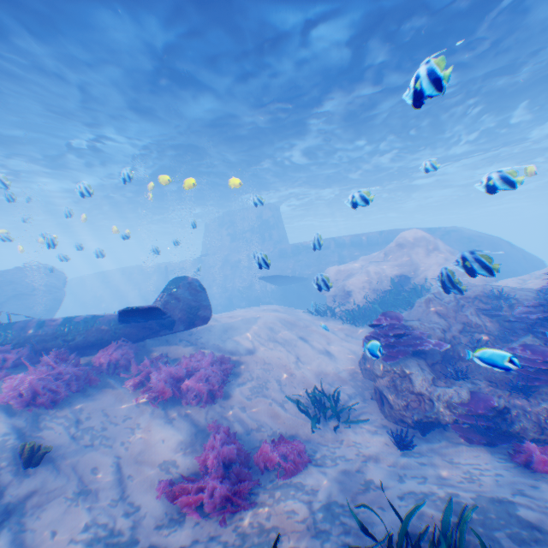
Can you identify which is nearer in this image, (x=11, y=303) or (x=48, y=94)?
(x=48, y=94)

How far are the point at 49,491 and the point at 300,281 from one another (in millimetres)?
19217

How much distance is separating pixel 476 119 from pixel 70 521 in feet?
82.0

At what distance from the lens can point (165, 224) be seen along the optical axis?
4462 cm

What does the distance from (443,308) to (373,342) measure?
17.4 ft

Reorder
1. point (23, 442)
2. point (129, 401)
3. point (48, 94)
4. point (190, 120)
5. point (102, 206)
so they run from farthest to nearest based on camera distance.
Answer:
point (102, 206), point (190, 120), point (48, 94), point (129, 401), point (23, 442)

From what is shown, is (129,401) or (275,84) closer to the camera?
(129,401)

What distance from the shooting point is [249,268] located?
85.1 ft

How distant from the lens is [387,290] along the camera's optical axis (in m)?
13.9

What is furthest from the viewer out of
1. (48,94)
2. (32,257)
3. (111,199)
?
(32,257)

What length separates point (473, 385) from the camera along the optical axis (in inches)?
271

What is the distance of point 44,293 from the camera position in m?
18.7

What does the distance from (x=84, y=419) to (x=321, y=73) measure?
1492 centimetres

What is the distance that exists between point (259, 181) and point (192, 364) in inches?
841

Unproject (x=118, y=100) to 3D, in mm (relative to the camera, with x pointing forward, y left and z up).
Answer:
(12734, 7223, 8058)

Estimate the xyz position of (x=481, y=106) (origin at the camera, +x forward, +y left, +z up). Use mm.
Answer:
(15906, -12054, 9718)

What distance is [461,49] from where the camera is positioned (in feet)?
37.0

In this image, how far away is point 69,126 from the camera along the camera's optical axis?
14.5 m

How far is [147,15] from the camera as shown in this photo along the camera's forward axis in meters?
8.72

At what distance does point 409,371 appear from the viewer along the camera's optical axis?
7328mm

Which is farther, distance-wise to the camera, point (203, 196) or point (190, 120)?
point (203, 196)

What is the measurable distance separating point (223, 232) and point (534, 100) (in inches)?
1005

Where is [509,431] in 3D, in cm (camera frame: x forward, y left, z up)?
(612, -527, -353)
